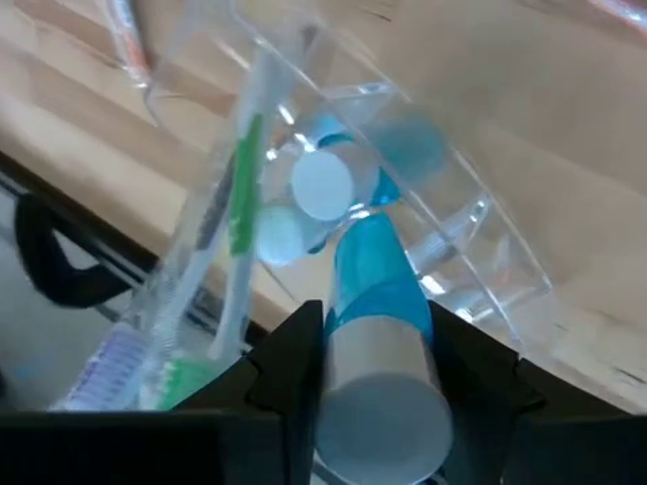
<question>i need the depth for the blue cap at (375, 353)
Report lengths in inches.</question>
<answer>2.8 in</answer>
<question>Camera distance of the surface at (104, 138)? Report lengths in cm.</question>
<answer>32.0 cm</answer>
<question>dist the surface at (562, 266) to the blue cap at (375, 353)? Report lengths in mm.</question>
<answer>164 mm</answer>
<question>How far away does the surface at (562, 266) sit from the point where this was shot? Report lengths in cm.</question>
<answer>19.9 cm</answer>
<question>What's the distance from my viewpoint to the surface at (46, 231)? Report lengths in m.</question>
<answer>0.345 m</answer>
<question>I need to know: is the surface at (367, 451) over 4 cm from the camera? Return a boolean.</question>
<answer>True</answer>
